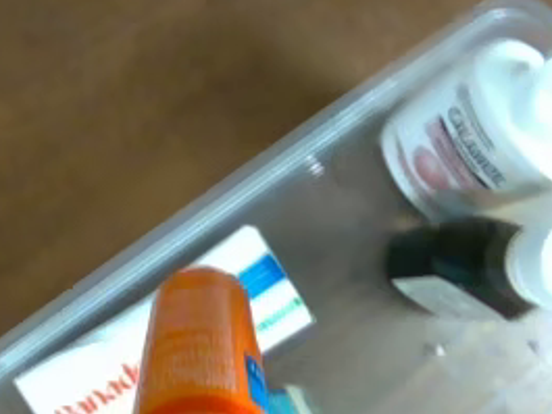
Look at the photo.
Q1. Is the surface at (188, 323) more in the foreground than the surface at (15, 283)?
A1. yes

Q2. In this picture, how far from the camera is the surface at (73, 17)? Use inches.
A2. about 12.9 inches

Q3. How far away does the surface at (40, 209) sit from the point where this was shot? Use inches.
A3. about 12.2 inches

